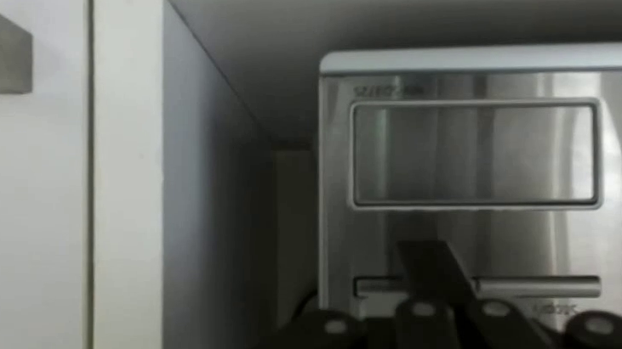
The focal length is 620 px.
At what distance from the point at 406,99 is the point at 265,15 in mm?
51

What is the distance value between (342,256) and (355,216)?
0.012 m

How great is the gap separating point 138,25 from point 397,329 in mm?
108

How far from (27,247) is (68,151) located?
1.12 inches

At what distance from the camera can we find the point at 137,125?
0.169m

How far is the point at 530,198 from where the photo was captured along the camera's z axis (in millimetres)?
175

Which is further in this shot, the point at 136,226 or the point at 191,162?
the point at 191,162

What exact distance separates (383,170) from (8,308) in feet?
0.359

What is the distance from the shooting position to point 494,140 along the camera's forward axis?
6.94 inches

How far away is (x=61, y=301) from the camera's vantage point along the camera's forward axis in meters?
0.167

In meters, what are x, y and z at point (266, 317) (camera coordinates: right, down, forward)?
(-0.032, 0.104, 0.446)

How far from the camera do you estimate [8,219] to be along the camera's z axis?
6.63 inches

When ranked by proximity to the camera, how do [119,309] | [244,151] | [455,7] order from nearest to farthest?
[119,309] → [455,7] → [244,151]

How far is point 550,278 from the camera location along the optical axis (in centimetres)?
17.3

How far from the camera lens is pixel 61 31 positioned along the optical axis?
6.79 inches

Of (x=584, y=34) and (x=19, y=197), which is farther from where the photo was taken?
(x=584, y=34)

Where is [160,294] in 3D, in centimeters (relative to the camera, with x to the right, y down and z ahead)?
(-4.0, 3.2, 16.5)

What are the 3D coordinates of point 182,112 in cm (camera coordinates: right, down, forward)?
(-3.9, -1.9, 19.2)

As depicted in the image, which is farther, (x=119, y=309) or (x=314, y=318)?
(x=119, y=309)

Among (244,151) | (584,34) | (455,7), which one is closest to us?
(455,7)

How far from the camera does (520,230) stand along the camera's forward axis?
0.174 m

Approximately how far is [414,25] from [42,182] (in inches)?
4.74

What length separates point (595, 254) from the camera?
0.174 metres
